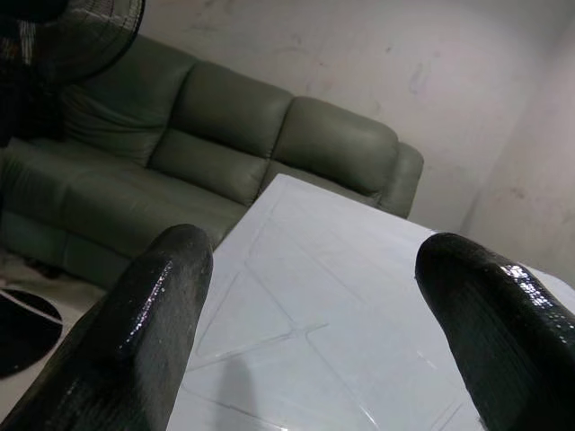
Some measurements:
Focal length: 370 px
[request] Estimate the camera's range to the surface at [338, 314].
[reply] 35.9 cm
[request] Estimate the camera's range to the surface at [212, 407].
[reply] 20.5 cm
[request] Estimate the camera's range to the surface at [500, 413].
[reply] 6.9 cm
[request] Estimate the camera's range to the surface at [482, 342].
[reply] 7.3 cm
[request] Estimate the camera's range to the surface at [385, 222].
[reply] 82.5 cm
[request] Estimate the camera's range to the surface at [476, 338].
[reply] 7.5 cm
